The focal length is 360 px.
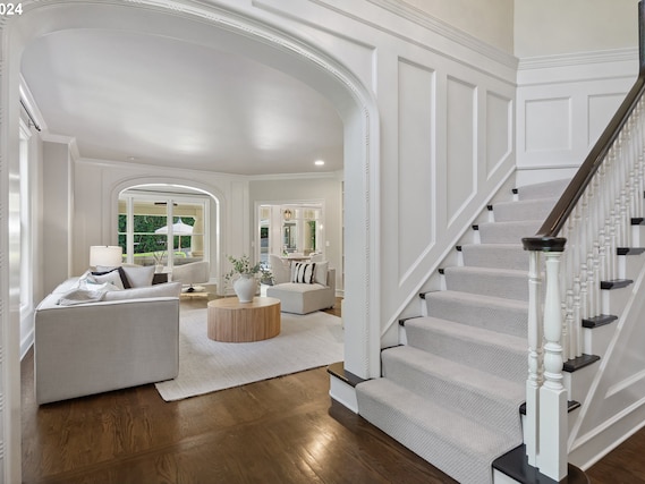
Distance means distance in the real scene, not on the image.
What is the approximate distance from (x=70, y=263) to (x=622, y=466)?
22.8 feet

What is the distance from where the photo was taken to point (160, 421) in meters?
2.47

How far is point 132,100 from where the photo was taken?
379 centimetres

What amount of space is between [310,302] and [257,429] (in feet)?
10.9

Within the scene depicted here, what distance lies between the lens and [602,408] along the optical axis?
198 cm

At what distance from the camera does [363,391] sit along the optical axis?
238 centimetres

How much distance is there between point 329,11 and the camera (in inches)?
93.3

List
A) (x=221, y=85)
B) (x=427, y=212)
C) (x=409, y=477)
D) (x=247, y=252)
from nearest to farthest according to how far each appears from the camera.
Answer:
(x=409, y=477) < (x=427, y=212) < (x=221, y=85) < (x=247, y=252)

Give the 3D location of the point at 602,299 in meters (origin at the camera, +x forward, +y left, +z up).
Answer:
(2.04, -1.63, -0.34)

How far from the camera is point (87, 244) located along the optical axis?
6540 millimetres

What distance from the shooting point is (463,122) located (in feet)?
10.2

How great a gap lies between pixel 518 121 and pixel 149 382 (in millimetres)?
4256

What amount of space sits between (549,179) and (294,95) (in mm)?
2727

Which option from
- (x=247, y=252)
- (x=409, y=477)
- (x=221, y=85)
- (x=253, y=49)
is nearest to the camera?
(x=409, y=477)

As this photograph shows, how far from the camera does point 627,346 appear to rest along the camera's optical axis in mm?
2195

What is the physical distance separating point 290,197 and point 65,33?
5.55 m

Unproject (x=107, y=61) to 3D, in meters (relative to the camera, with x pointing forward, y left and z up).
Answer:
(2.98, 1.75, 1.47)

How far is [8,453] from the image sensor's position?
4.98ft

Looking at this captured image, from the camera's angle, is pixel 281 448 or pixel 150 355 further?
pixel 150 355

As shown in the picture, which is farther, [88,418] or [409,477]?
[88,418]

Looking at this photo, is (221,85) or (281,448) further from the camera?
(221,85)

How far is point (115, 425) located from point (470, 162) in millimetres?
3428

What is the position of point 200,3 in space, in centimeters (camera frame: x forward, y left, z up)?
(190, 64, 125)
